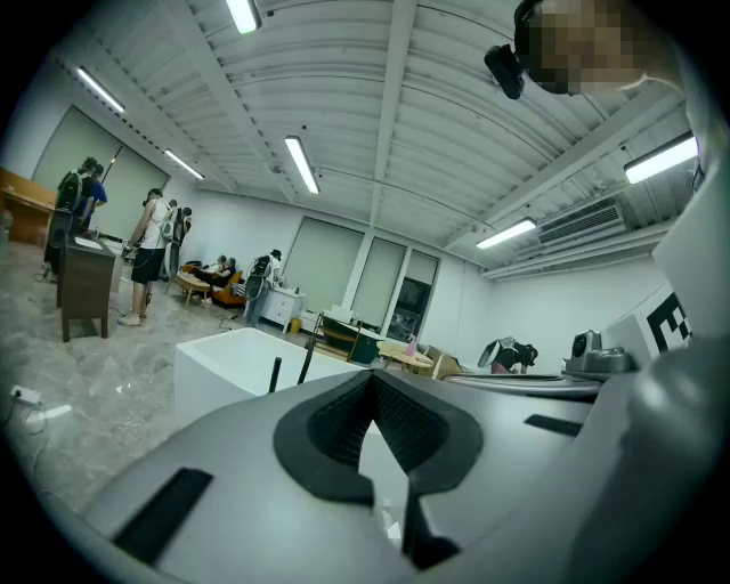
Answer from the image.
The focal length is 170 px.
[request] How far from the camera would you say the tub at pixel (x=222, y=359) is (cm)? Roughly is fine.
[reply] Approx. 88 cm.
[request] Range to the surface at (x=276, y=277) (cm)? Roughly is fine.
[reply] Approx. 305 cm.
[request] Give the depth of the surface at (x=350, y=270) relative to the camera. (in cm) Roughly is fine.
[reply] Approx. 369 cm.
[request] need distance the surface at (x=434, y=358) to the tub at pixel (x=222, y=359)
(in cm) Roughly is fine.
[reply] Approx. 263 cm.
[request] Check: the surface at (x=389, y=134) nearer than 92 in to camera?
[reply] Yes.
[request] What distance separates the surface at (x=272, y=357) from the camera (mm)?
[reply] Approx. 1209 mm.
